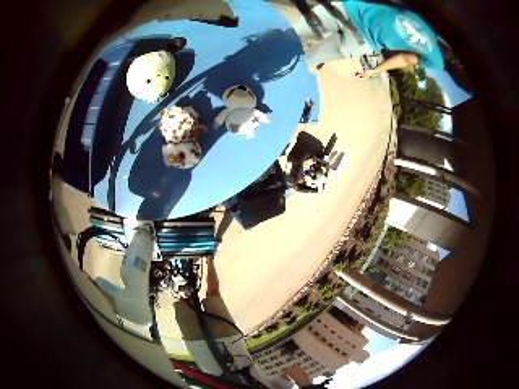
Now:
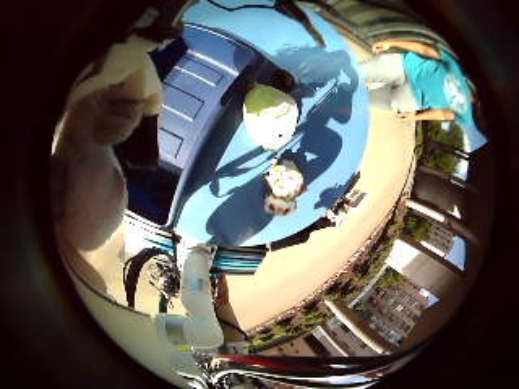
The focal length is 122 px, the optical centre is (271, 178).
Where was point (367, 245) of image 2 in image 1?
[363, 208]
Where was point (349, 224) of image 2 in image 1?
[334, 188]
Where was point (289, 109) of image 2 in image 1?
[152, 57]
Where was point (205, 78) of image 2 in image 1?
out of view
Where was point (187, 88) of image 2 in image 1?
out of view
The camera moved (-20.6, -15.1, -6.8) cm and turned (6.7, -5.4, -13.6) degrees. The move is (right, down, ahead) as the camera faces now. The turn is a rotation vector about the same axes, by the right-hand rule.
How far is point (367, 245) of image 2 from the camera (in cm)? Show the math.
Match in image 1: (363, 208)
Lens distortion: too large to triangulate
Depth ≈ 359.5 cm
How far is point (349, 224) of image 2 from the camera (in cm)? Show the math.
Match in image 1: (334, 188)
Lens distortion: too large to triangulate
Depth ≈ 234.5 cm
